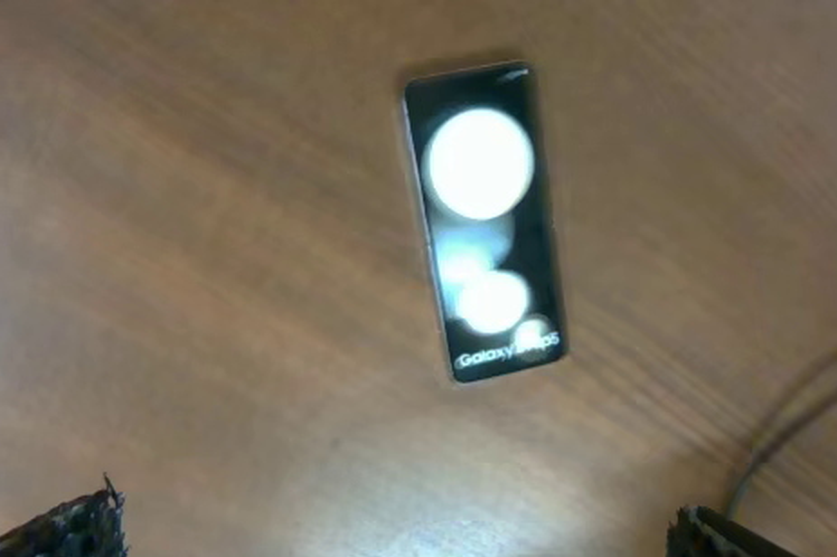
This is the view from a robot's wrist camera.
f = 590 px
breadth of the phone (cm):
7.1
the phone max extent (cm):
16.8
